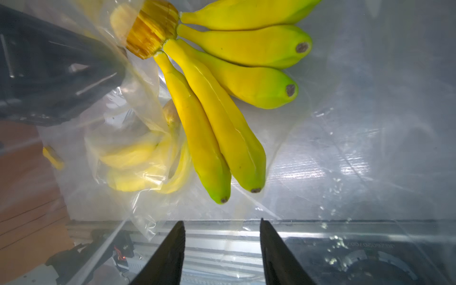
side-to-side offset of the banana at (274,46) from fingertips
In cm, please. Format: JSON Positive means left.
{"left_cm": -4.1}
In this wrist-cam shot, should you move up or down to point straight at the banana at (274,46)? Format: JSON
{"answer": "up"}
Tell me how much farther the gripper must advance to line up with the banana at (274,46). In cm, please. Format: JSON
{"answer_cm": 8.9}
